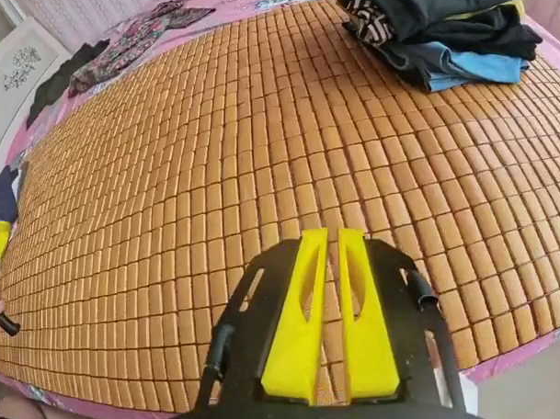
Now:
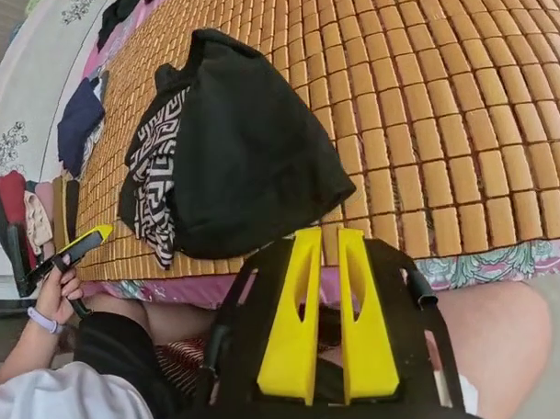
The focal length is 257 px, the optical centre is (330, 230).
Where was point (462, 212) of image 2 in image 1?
hidden
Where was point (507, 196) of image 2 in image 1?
hidden
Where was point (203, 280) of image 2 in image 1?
[88, 403]
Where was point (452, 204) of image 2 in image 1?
hidden
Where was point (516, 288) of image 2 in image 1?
out of view
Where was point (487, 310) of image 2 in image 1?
out of view
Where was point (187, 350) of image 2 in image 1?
out of view
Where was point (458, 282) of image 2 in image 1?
out of view
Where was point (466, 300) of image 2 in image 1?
out of view
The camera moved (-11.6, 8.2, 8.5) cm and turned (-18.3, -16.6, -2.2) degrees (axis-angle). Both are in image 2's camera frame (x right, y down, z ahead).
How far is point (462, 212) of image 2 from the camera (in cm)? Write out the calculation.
Same point in image 1: hidden, so can't triangulate
Estimated depth: about 18.3 cm
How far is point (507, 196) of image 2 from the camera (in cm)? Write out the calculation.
Same point in image 1: hidden, so can't triangulate
Estimated depth: about 17.1 cm
